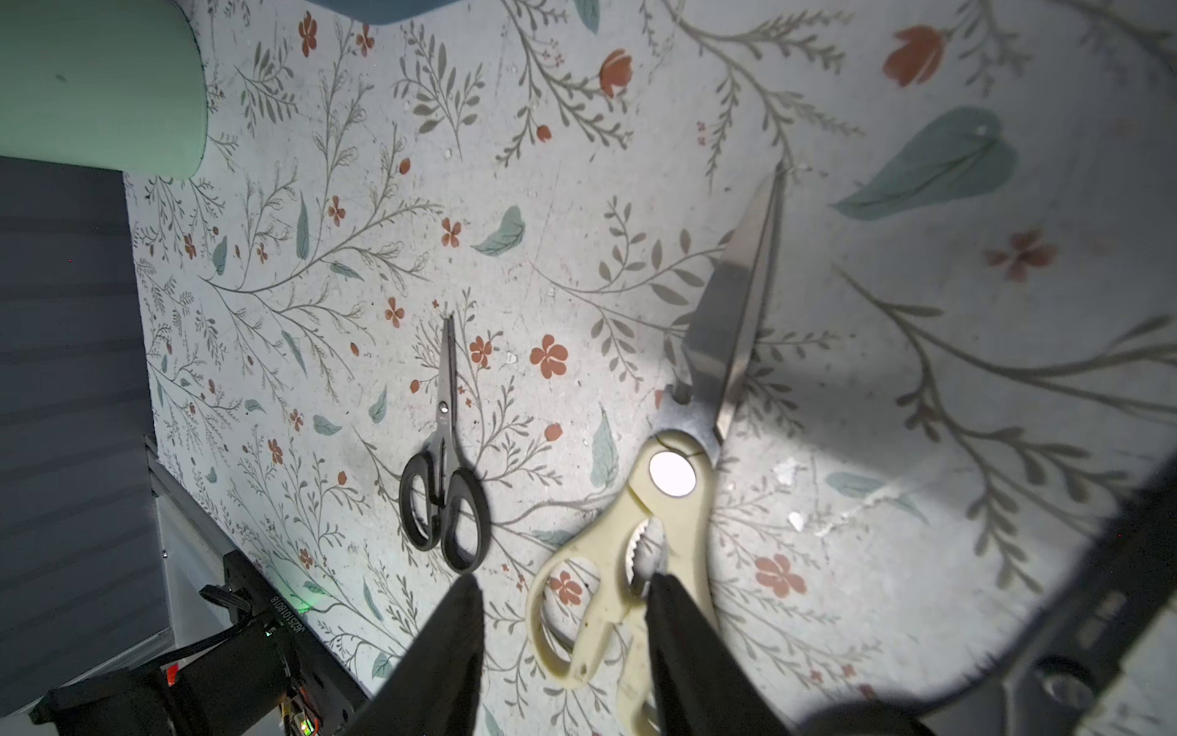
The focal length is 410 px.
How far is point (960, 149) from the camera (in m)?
0.10
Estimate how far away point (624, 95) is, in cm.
13.2
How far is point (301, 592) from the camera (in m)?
0.32
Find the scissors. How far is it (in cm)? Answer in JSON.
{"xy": [668, 489], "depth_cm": 13.6}
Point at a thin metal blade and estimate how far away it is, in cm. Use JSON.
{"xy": [721, 333], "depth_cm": 12.3}
